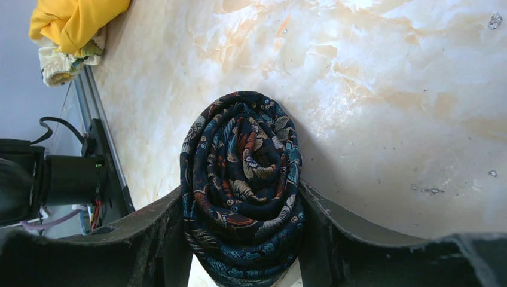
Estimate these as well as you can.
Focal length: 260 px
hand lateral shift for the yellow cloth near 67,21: 24.6cm to the left.
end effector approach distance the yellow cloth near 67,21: 27.1cm.
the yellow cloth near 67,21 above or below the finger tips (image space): Above.
